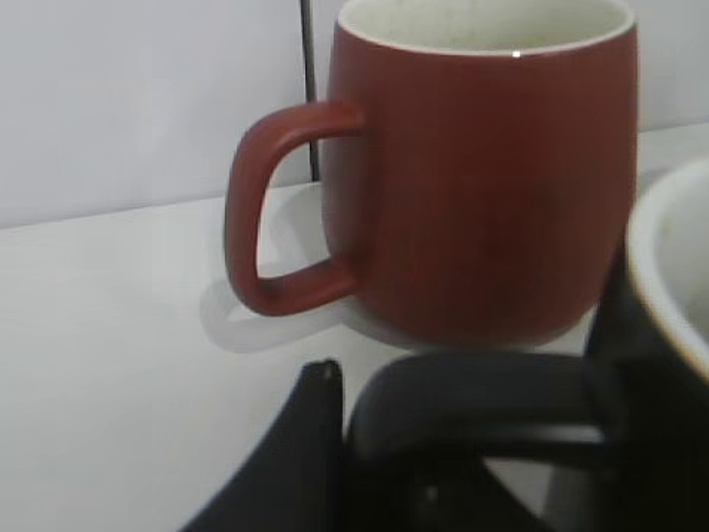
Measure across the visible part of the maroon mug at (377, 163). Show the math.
Physical size ≈ 10.7 cm
Edges: (233, 163), (636, 163)
Apparent size = 636 − 233 = 403 px
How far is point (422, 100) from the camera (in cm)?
17.2
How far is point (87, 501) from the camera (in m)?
0.162
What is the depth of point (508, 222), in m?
0.179
